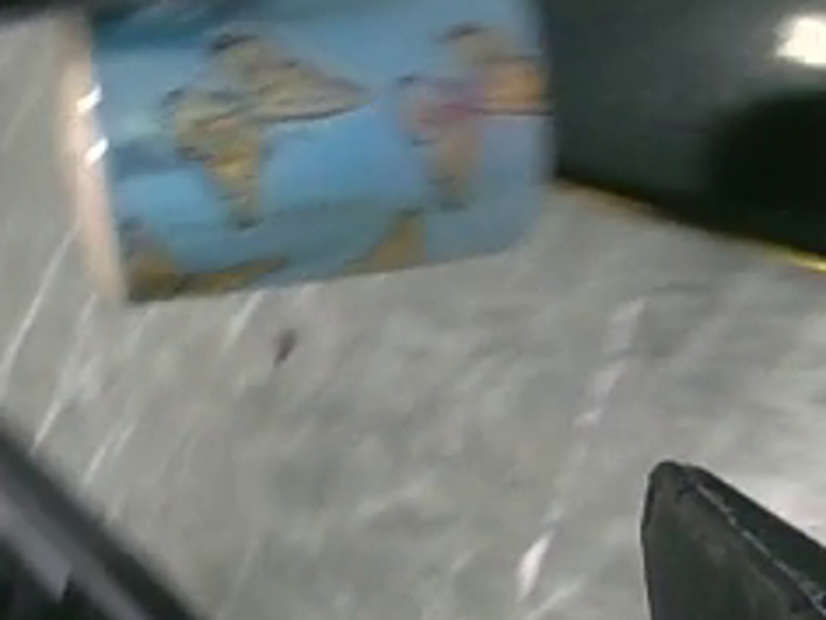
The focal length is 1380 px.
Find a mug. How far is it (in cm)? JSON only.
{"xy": [316, 148], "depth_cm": 32.6}
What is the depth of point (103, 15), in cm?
32.6
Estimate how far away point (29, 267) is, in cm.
75.9
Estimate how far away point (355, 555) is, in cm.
54.3
